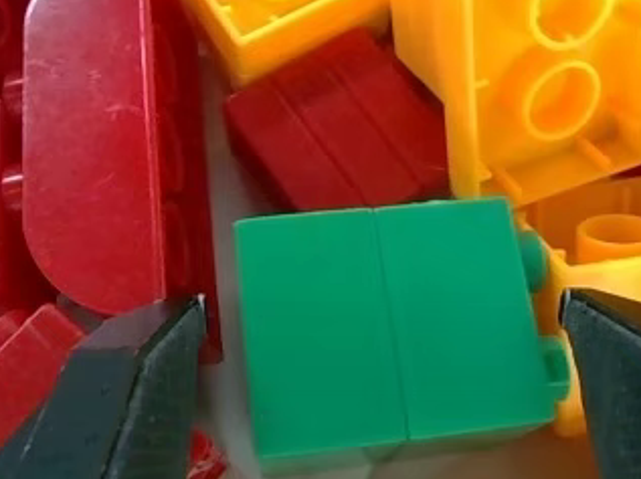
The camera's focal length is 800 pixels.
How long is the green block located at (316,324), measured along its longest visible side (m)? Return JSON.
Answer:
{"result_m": 0.032}
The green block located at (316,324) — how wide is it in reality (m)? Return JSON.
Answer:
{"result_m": 0.019}
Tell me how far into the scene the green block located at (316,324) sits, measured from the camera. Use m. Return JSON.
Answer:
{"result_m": 0.104}
